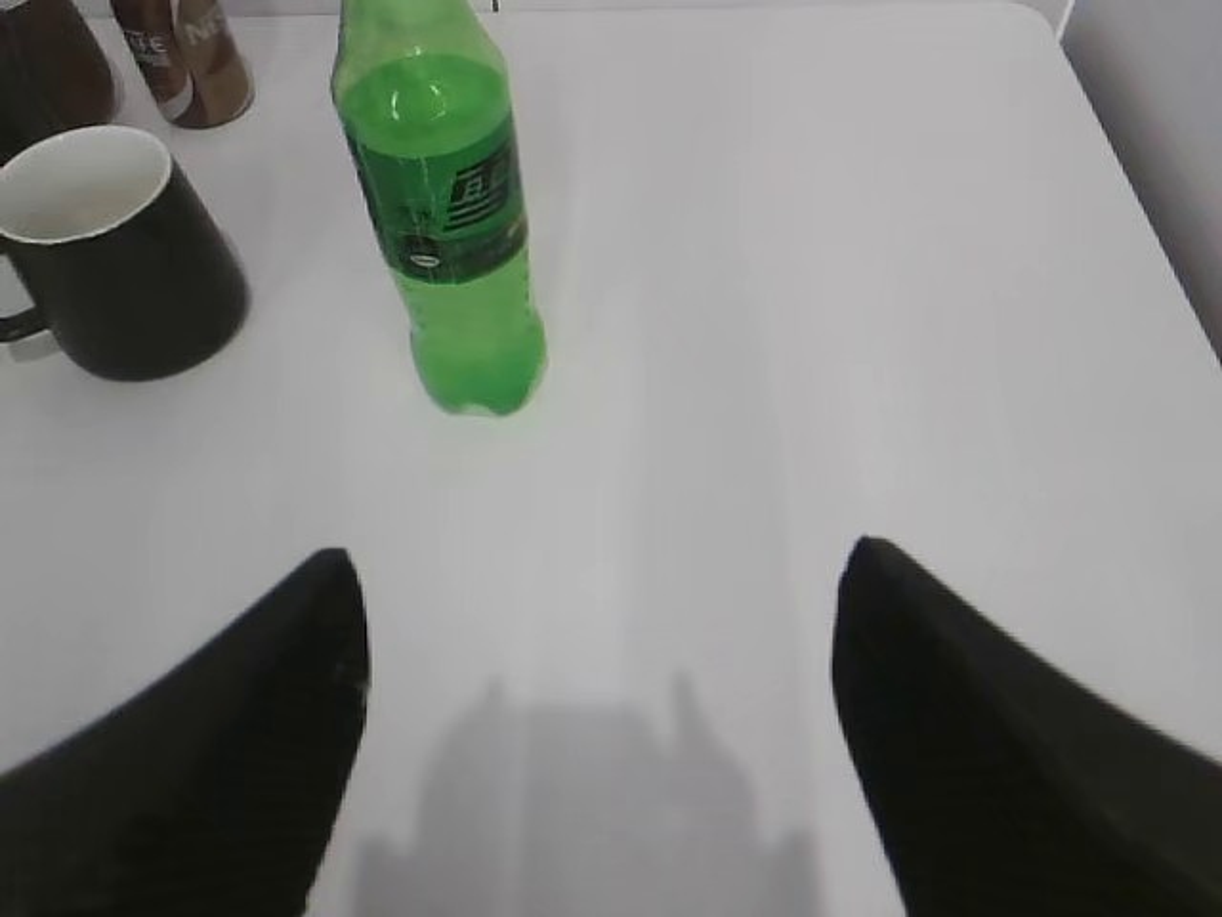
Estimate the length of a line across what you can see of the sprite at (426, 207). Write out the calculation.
Physical size ≈ 5.5 cm
Edges: (370, 215), (522, 194)
Size in the image = √((522 − 370)² + (215 − 194)²) = 153 px
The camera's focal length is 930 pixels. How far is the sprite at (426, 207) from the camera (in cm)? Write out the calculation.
Depth = focal length × physical size ÷ size in the image = 930 × 5.5 ÷ 153 = 33.4 cm
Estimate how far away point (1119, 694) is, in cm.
33.5
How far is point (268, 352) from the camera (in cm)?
44.9
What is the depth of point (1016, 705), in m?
0.081
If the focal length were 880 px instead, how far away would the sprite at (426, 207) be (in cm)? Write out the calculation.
Depth = focal length × physical size ÷ size in the image = 880 × 5.5 ÷ 153 = 31.6 cm
